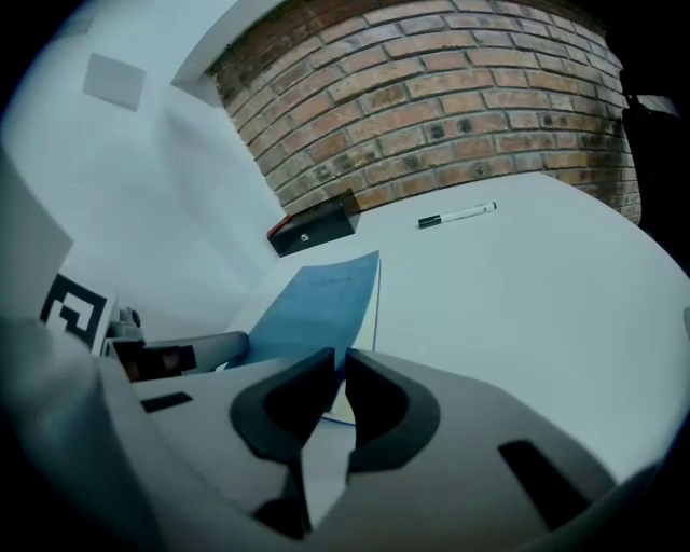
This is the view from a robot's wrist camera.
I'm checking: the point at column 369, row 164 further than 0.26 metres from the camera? Yes.
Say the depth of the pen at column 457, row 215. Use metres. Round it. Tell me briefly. 0.24 metres, roughly.
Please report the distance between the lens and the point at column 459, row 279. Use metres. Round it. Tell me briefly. Close to 0.16 metres.
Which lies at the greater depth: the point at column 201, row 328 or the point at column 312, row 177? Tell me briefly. That would be the point at column 312, row 177.
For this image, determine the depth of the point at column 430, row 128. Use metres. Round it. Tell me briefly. It's about 0.29 metres away.
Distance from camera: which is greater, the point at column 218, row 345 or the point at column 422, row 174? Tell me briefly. The point at column 422, row 174 is deeper.
